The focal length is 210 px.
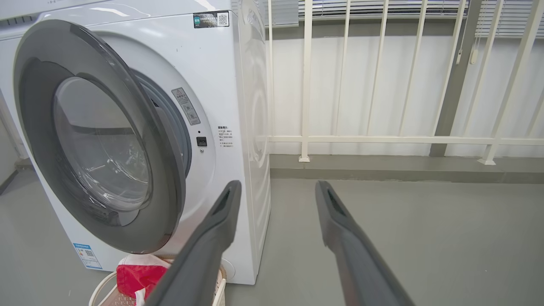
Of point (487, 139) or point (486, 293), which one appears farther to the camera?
point (487, 139)

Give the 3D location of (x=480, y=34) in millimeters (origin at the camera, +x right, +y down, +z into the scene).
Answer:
(1196, -780, 1101)

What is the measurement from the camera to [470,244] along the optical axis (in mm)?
792

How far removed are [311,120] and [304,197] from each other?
1.990 feet

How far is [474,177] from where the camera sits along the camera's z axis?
4.043 feet

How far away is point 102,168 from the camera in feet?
1.850

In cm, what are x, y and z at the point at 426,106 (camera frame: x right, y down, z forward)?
(106.0, -43.9, 138.5)

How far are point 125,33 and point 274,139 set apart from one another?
110.2cm

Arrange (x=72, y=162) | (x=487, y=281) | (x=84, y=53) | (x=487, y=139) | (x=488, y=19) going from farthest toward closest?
(x=487, y=139), (x=488, y=19), (x=487, y=281), (x=72, y=162), (x=84, y=53)

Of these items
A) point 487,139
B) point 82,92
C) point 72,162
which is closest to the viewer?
point 82,92

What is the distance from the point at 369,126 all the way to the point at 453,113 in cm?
59.9

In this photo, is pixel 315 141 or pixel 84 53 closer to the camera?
pixel 84 53

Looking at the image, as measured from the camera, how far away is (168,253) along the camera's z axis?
0.619 m

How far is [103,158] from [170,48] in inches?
14.35

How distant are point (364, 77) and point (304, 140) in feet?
1.839

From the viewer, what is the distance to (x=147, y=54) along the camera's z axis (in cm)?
42.5

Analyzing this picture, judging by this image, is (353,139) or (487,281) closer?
(487,281)

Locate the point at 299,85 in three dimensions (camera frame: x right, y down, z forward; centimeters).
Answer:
(19.1, -56.9, 137.9)

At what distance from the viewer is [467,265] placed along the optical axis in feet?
2.300

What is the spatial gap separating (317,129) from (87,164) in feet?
4.230

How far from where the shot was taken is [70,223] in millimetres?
634

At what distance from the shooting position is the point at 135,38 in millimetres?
404

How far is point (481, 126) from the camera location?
4.177 feet
